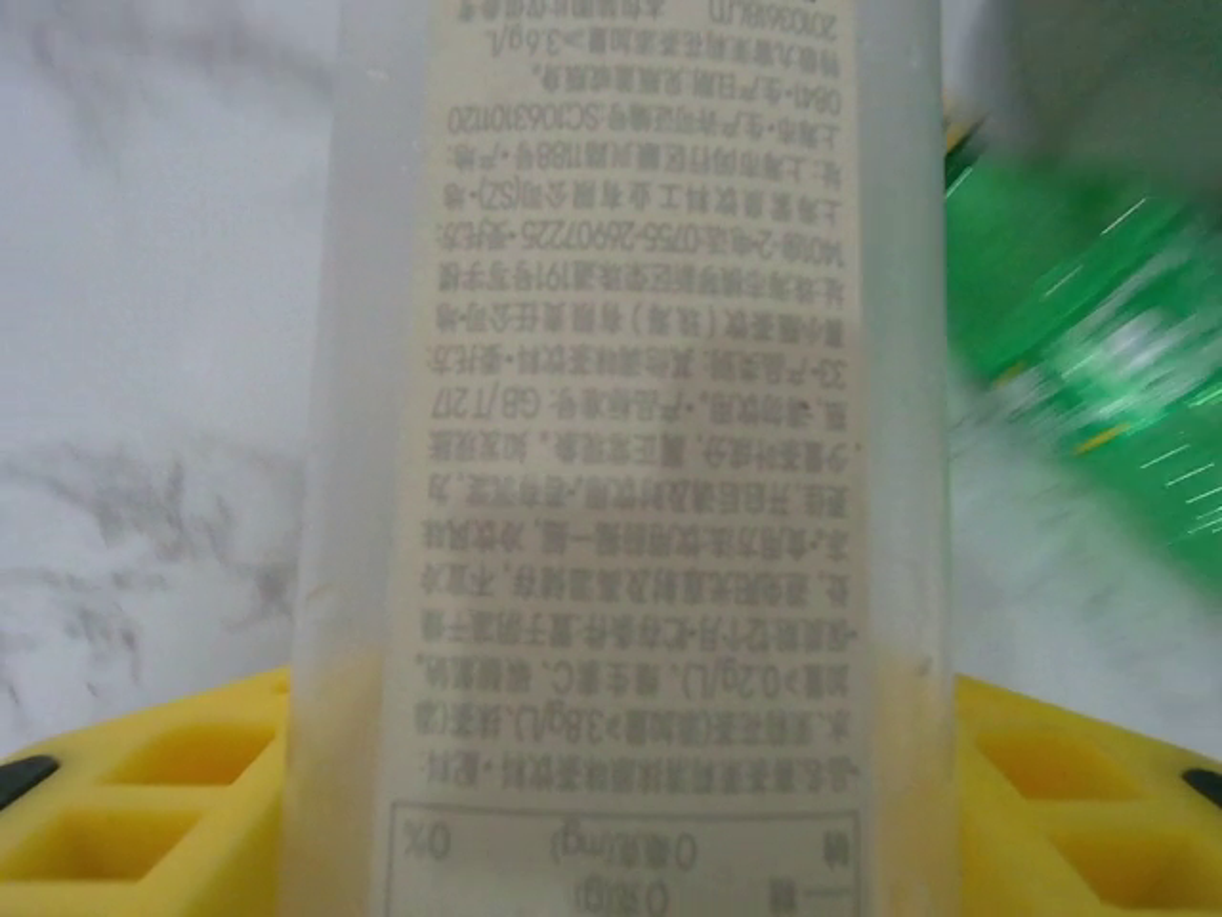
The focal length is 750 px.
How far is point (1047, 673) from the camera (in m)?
0.193
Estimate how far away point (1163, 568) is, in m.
0.209
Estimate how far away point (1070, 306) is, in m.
0.166
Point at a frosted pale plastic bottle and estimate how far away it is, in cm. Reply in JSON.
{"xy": [621, 667], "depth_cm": 5.3}
